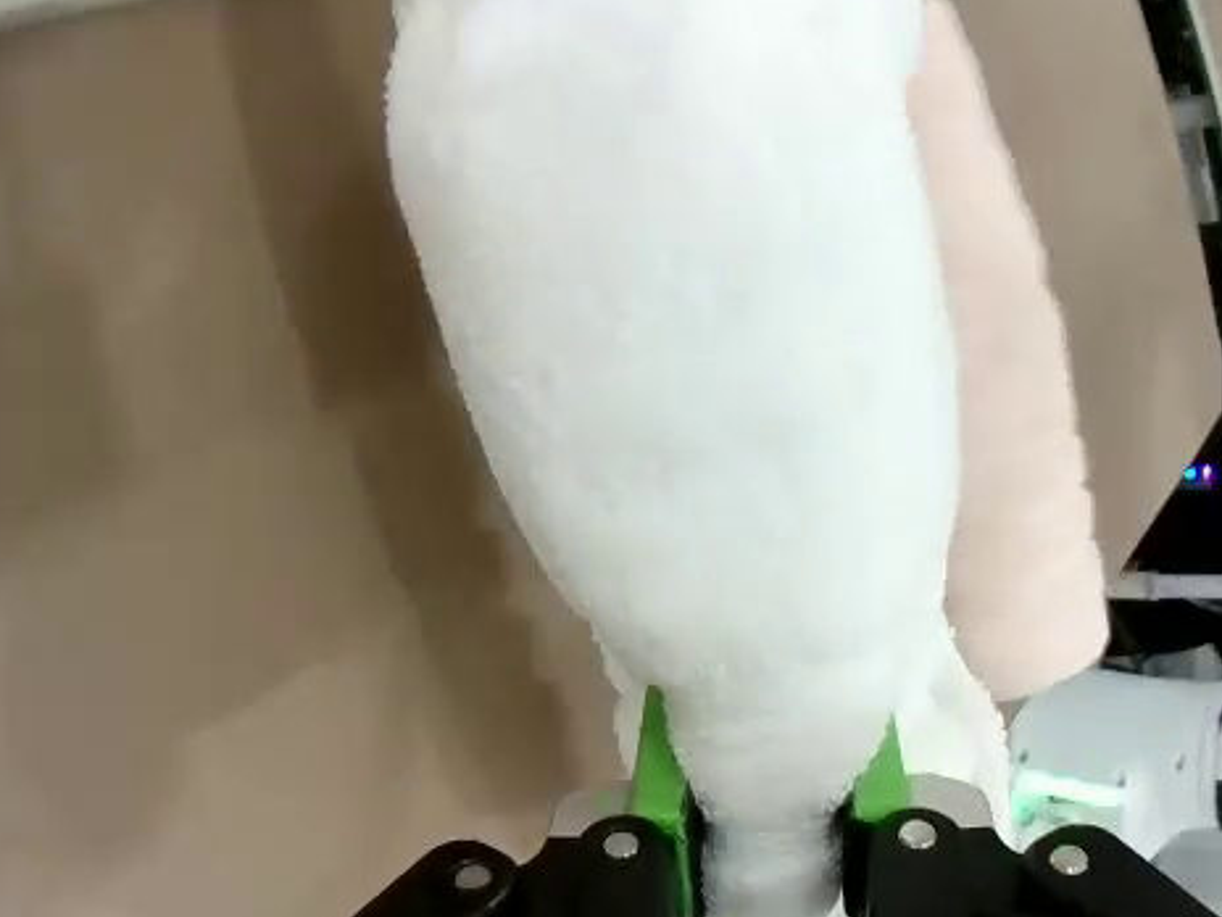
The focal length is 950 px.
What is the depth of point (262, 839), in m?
0.166
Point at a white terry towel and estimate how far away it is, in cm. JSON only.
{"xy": [657, 164], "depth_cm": 10.0}
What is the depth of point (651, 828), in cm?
11.8
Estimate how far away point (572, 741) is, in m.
0.227
